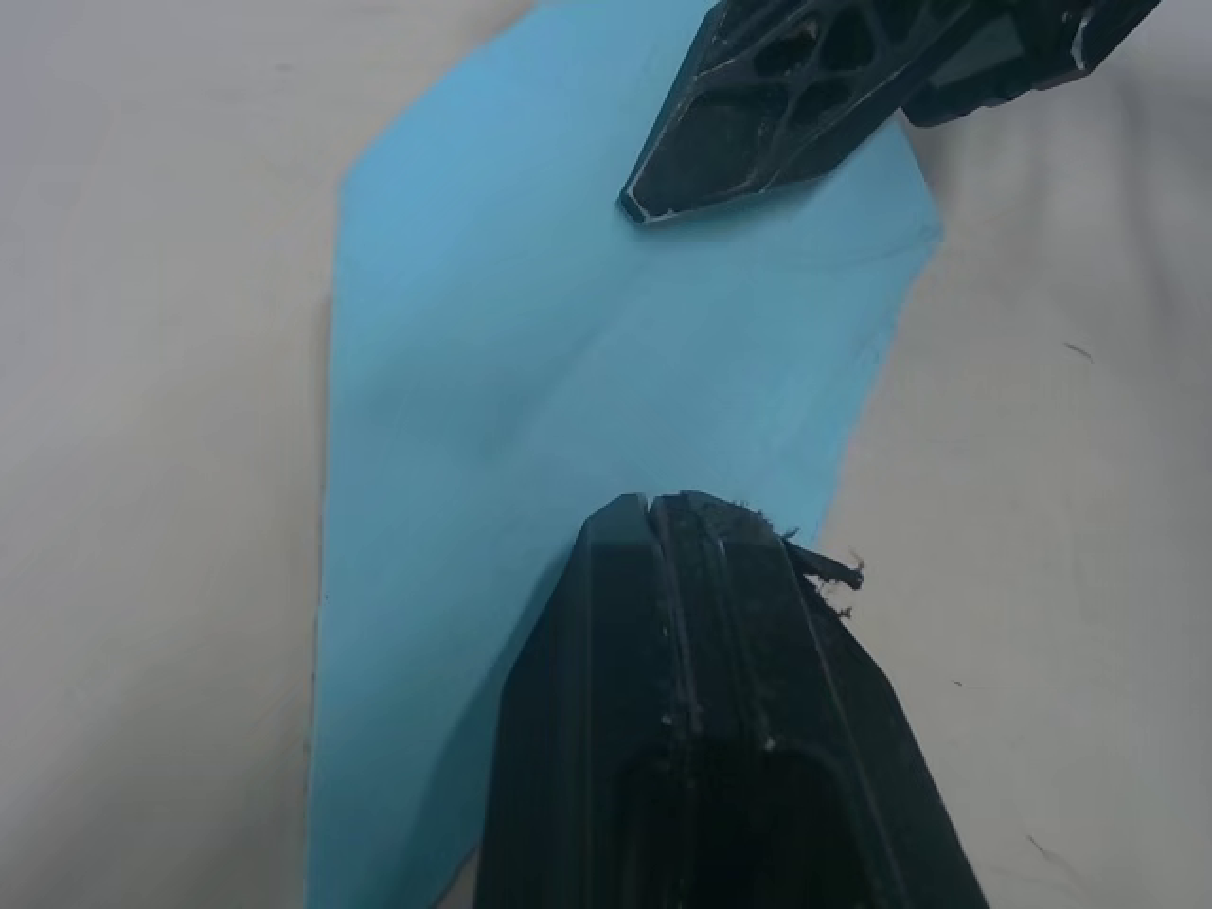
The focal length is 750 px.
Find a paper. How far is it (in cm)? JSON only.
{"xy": [544, 358], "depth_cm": 10.3}
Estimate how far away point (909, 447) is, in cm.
11.8
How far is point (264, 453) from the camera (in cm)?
10.0
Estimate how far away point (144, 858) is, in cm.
7.7
